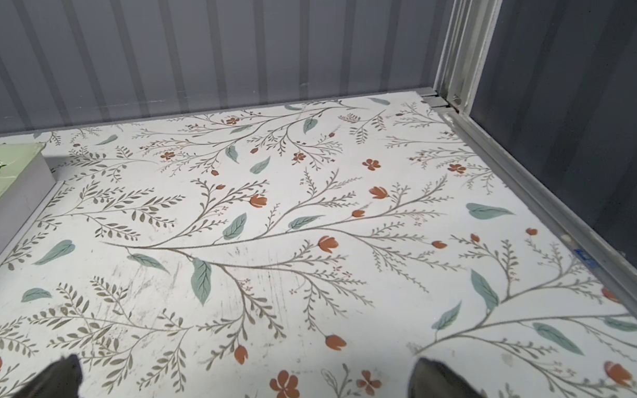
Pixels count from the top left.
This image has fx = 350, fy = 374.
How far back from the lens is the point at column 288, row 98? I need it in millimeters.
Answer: 497 millimeters, roughly.
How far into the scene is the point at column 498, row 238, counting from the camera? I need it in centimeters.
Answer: About 29.3 centimeters.
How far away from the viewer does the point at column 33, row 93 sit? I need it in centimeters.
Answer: The depth is 41.5 centimeters.
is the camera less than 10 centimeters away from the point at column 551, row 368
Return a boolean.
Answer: False
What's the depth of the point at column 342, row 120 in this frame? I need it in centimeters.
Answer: I'd estimate 42.1 centimeters.
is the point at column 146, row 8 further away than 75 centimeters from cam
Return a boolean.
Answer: False
